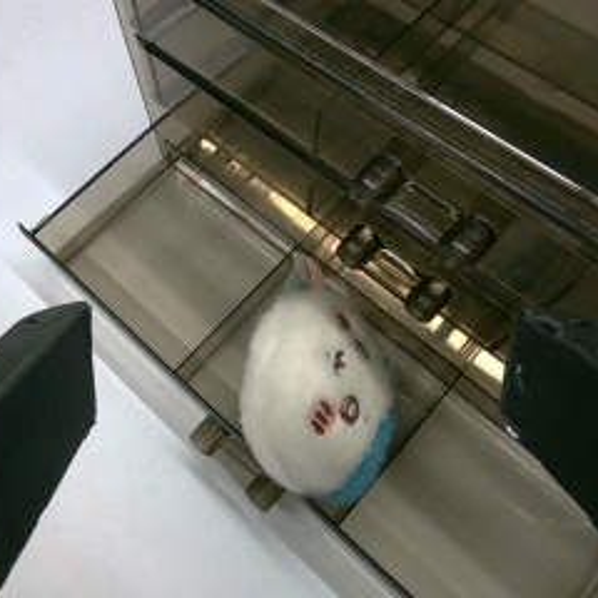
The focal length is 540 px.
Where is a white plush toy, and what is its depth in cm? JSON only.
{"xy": [317, 394], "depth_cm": 14.7}
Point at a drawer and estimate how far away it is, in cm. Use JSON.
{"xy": [158, 267], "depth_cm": 21.8}
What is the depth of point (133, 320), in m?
0.211
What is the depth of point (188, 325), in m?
0.208
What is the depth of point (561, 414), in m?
0.081
